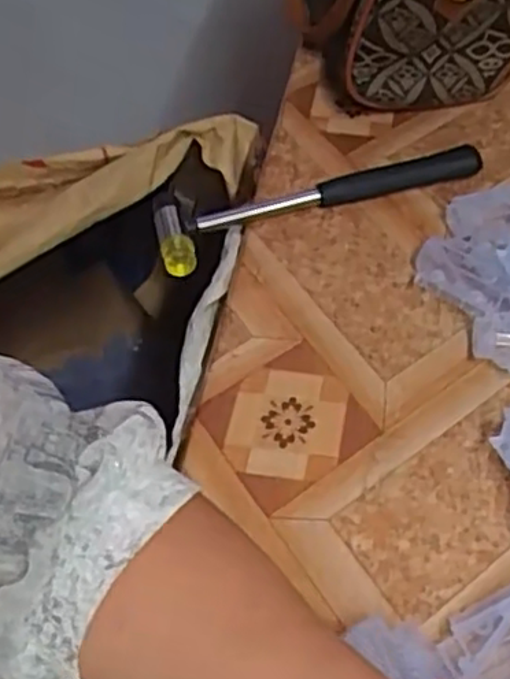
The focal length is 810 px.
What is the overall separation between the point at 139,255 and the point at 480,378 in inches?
33.17

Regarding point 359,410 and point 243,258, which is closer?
point 359,410

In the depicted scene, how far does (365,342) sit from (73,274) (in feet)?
2.822

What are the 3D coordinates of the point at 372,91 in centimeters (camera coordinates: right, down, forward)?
(8.2, -17.0, 55.7)

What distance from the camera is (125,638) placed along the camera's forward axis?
293 mm

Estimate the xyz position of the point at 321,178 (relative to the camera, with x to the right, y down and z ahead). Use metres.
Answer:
(0.045, -0.105, 0.531)

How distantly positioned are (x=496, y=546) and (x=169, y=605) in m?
0.164

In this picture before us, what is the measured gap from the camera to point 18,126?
1.690 metres

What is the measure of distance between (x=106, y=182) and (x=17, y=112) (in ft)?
3.458

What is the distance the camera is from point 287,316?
0.466 m

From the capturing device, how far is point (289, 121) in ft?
1.898

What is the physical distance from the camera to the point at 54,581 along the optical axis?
30.7cm

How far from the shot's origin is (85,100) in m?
1.662

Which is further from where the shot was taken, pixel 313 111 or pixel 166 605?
pixel 313 111

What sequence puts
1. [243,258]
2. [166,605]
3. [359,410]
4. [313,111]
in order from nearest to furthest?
[166,605] < [359,410] < [243,258] < [313,111]

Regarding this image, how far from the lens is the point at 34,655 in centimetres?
32.2

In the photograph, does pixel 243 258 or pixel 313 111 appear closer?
pixel 243 258

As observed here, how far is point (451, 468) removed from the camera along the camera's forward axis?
392 mm

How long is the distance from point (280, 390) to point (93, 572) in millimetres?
158

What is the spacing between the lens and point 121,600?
29.4 centimetres

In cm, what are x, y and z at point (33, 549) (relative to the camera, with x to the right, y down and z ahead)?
(-7.7, 7.5, 29.4)

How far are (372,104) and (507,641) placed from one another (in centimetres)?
37.8

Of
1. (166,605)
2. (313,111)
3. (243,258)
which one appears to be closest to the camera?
(166,605)
